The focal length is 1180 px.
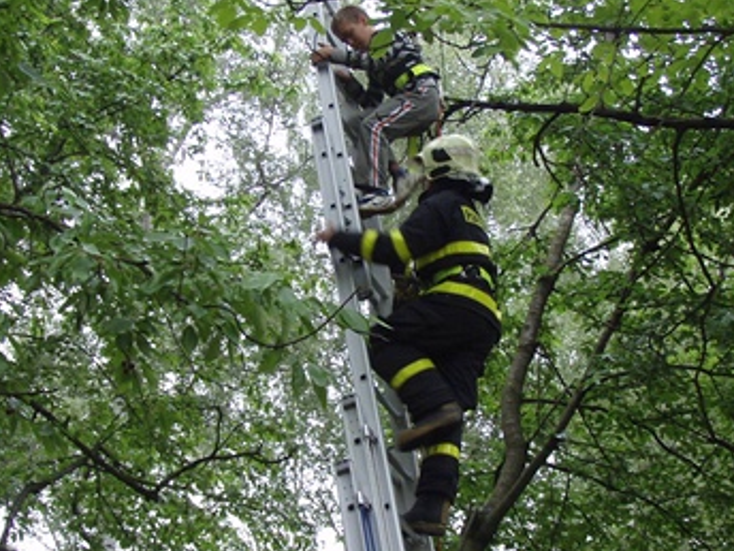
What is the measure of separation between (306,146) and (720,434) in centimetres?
1310

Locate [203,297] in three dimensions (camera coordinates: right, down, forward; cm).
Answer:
(-58, 8, 426)

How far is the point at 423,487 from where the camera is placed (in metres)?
4.82

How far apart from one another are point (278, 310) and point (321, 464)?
13.6 metres

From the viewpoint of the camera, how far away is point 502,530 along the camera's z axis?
9.81 m

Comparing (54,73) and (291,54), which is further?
(291,54)

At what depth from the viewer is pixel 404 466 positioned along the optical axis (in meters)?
4.92

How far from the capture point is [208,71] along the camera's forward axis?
430 inches

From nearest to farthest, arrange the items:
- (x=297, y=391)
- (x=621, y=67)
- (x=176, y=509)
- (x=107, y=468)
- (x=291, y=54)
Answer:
(x=297, y=391) → (x=621, y=67) → (x=107, y=468) → (x=176, y=509) → (x=291, y=54)

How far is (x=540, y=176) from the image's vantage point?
20.7 meters

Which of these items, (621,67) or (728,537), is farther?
(728,537)

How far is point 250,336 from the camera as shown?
4.29m

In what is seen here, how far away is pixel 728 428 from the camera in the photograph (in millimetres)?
9528

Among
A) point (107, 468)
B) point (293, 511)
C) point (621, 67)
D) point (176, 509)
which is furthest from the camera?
point (293, 511)

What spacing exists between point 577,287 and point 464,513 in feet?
7.50

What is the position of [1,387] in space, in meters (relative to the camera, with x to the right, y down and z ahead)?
(-1.77, 0.54, 5.77)

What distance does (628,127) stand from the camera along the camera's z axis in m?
8.52

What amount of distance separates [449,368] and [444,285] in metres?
0.37

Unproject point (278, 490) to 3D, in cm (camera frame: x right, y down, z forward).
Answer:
(-91, 221, 1220)

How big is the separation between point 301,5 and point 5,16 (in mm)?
2142

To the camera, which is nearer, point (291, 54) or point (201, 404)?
point (201, 404)

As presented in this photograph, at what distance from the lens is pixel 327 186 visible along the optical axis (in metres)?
4.95

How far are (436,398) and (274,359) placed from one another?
1010mm
